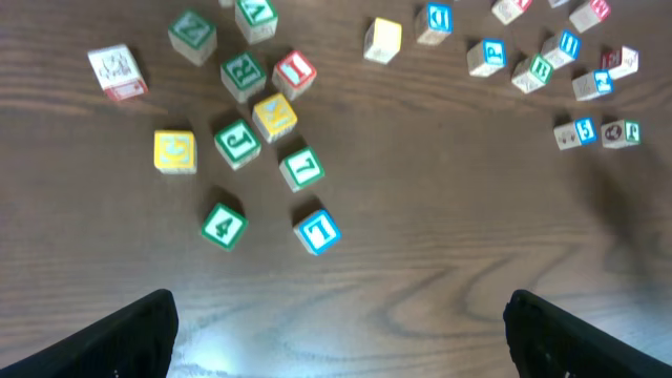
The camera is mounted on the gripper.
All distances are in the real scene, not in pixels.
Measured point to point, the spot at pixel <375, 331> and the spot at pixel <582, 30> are 50.3 cm apart.
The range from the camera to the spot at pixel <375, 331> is 34.3 cm.
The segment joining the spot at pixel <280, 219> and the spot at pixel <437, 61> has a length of 26.3 cm.
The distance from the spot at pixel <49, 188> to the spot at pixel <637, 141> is 65.9 cm.
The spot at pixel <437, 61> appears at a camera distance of 40.6 cm.
